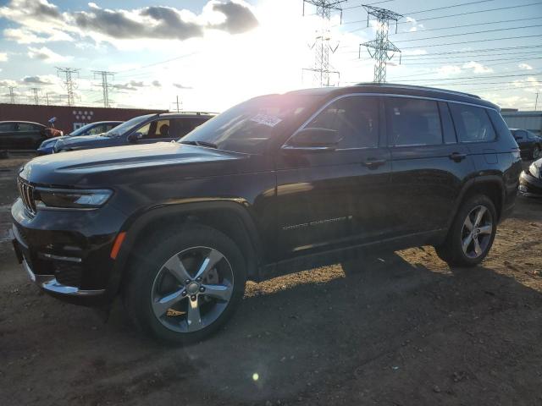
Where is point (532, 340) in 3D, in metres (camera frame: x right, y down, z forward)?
(2.00, 1.05, 3.16)

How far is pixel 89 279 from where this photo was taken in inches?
102

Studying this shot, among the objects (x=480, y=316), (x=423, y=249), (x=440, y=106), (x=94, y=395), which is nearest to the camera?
(x=94, y=395)

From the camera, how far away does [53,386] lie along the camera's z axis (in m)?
2.52

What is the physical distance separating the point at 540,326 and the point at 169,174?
319 centimetres

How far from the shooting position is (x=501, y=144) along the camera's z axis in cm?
480

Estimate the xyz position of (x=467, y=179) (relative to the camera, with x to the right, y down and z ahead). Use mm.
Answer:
(2088, -247, 4383)

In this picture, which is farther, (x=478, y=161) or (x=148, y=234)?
(x=478, y=161)

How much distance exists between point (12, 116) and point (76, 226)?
104ft

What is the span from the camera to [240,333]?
3.20 meters

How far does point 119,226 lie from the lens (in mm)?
2568

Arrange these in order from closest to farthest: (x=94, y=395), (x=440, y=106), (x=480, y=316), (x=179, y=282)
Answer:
(x=94, y=395)
(x=179, y=282)
(x=480, y=316)
(x=440, y=106)

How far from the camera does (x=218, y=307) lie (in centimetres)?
307

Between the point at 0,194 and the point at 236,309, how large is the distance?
26.6ft

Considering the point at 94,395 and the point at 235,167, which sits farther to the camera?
the point at 235,167

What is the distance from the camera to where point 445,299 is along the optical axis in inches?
153

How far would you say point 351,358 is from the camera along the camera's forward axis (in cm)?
287

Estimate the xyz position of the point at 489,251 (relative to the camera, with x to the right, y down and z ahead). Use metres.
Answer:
(2.70, 0.60, 5.12)

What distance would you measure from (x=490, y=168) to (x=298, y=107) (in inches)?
98.2

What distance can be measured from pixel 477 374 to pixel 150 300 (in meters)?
2.20

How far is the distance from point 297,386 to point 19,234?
2.15 m

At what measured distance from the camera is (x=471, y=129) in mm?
4566

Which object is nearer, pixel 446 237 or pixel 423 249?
pixel 446 237
